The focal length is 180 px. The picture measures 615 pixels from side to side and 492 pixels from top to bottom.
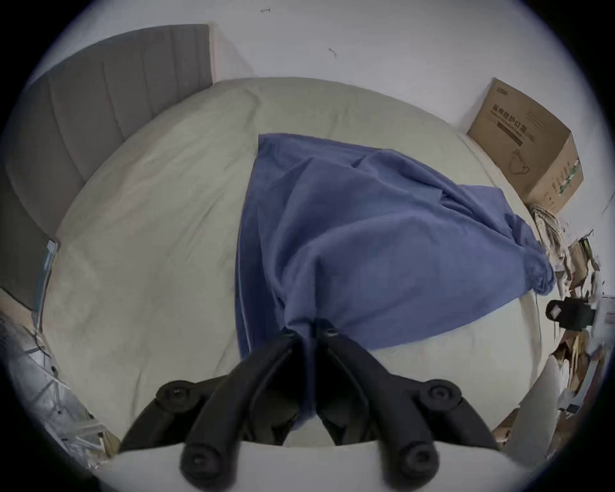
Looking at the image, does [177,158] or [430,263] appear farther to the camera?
[177,158]

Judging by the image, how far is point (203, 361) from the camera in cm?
9.5

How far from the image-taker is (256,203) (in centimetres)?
16.5

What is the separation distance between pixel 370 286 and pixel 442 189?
184 millimetres

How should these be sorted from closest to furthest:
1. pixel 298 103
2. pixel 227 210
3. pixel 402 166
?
pixel 227 210 < pixel 402 166 < pixel 298 103

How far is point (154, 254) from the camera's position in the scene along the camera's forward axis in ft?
0.42

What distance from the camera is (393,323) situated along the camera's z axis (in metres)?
0.12

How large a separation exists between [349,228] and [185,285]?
0.450 ft

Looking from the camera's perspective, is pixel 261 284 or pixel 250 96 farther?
pixel 250 96

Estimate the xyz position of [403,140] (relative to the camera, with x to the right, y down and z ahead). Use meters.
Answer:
(0.202, -0.226, 0.309)

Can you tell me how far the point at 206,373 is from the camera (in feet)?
0.30

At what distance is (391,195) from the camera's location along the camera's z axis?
0.550ft

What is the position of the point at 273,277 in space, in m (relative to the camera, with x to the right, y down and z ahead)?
(-0.025, 0.022, 0.128)

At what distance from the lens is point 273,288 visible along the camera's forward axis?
4.98 inches

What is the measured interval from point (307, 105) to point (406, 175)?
1.011ft

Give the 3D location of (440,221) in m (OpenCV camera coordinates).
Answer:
(0.152, -0.030, 0.171)

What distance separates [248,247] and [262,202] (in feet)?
0.16

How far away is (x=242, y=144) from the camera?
224 mm

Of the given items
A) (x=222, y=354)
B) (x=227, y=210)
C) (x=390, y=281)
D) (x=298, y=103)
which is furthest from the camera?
(x=298, y=103)

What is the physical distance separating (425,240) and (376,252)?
0.06 metres

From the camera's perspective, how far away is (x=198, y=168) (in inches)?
7.49

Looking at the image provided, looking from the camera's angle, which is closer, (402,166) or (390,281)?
(390,281)

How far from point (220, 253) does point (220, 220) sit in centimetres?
3.5
